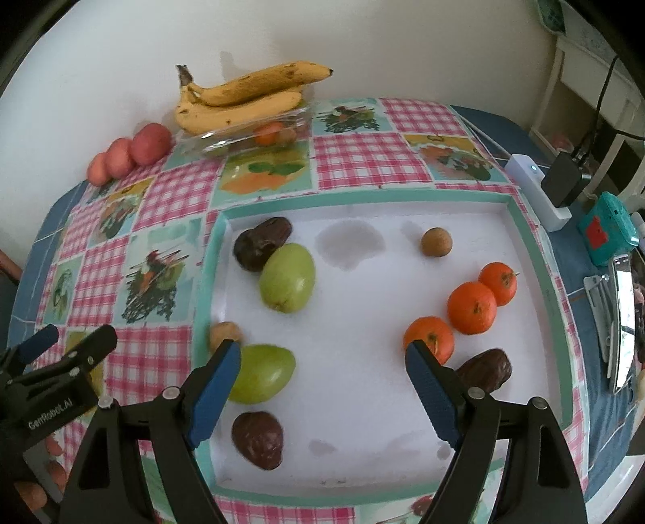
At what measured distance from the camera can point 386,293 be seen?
0.188m

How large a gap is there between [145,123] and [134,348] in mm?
437

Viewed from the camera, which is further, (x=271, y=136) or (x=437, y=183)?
(x=271, y=136)

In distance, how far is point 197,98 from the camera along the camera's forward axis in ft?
0.790

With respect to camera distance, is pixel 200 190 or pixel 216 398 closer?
pixel 216 398

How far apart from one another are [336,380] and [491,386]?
0.365 feet

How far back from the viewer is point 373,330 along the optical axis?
17.6 centimetres

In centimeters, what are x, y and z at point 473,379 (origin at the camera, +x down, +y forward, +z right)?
(6.8, 13.2, 10.1)

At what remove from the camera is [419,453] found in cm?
13.4

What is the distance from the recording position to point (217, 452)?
0.139 meters

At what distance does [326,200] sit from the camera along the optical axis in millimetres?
206

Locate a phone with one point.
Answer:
(623,318)

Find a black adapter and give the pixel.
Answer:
(560, 181)

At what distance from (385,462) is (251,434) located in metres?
0.095

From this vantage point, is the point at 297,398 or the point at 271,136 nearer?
the point at 297,398

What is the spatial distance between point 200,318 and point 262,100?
257mm

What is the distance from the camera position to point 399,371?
0.531ft

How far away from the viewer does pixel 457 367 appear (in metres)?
0.157

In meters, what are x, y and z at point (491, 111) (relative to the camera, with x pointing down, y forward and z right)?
(-0.348, 0.337, 0.356)

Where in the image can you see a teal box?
(606,227)
